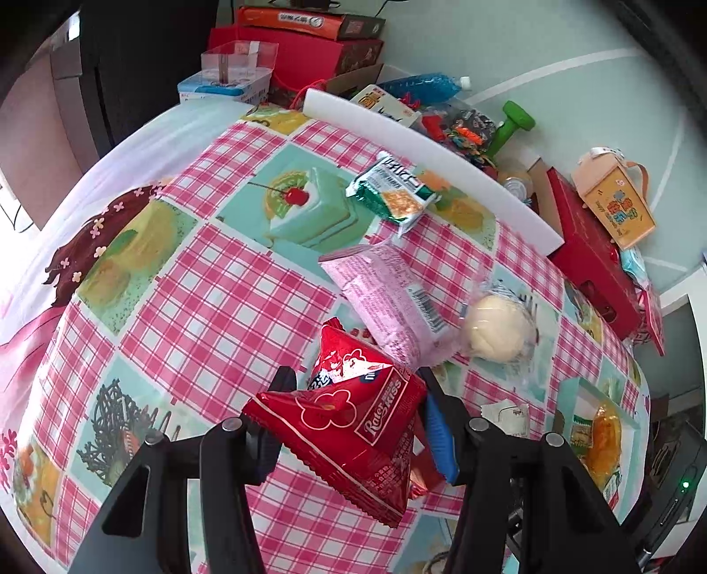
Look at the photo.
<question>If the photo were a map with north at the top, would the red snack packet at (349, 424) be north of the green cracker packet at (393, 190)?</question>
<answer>No.</answer>
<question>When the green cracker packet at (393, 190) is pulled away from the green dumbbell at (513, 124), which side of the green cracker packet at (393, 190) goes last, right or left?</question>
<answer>Right.</answer>
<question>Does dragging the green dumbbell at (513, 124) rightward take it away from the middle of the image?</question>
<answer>Yes.</answer>
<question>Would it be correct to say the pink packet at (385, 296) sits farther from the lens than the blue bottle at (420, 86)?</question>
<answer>No.</answer>
